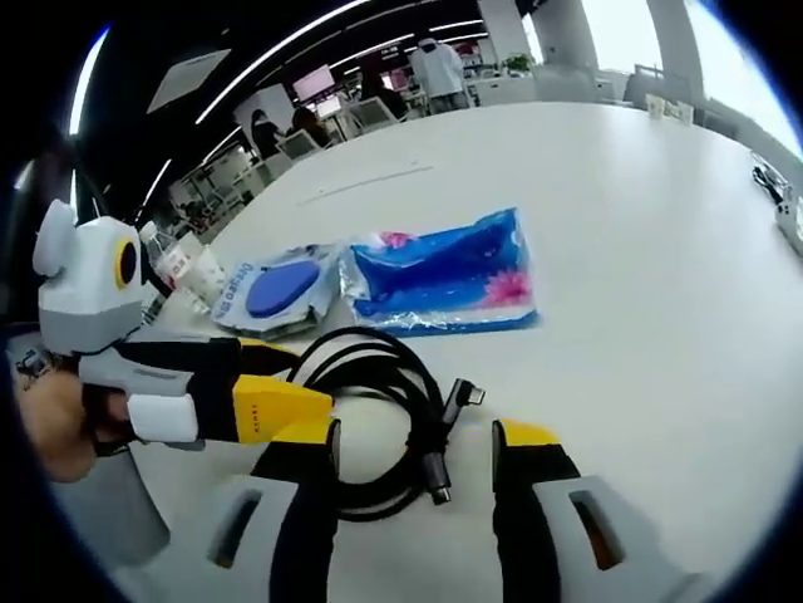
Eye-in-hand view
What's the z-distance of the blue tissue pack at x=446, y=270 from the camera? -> ~185 mm
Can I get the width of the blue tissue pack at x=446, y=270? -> ~135 mm
